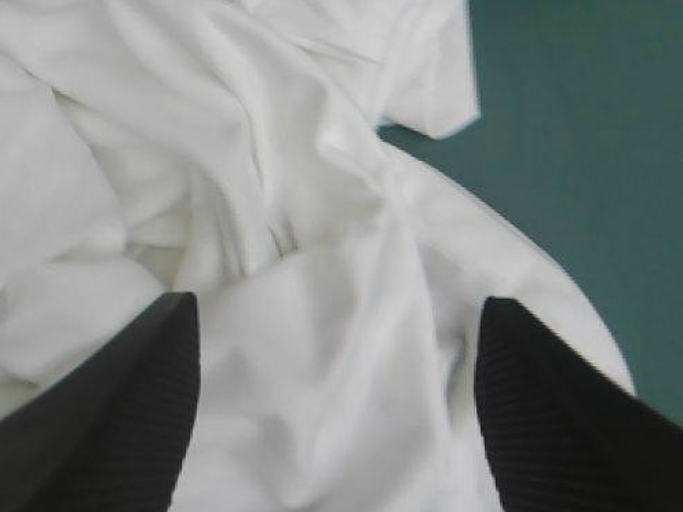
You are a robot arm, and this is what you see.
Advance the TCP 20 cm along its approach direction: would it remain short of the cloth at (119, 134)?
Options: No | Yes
No
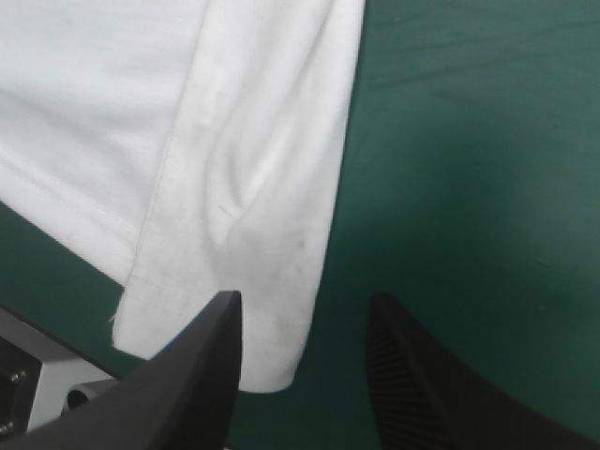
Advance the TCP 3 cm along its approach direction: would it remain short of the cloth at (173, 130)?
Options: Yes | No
Yes
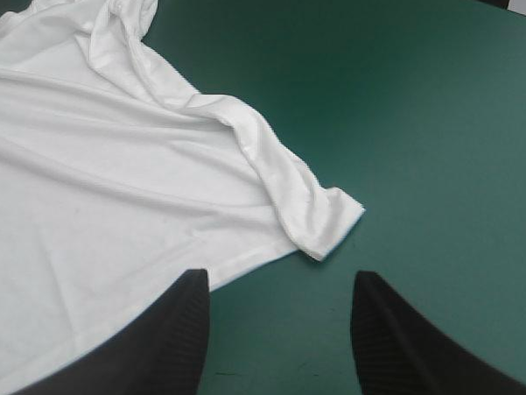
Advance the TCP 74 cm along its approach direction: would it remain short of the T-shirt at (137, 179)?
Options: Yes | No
No
